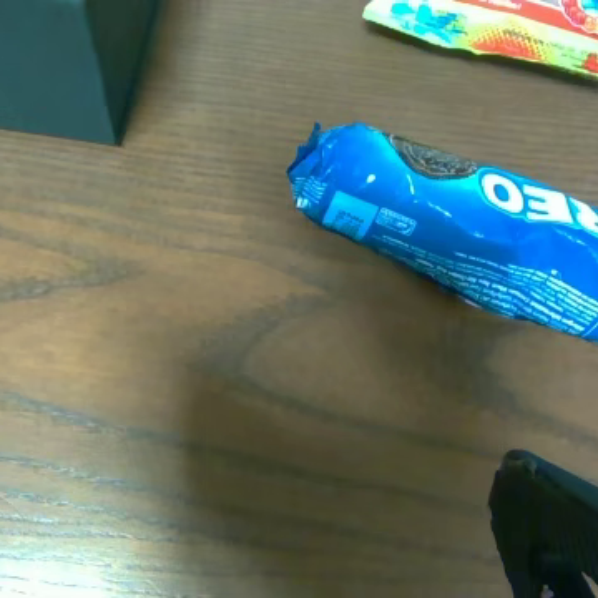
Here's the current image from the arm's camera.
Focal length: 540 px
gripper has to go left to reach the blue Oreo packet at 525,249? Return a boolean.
False
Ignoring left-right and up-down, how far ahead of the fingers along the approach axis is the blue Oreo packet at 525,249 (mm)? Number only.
110
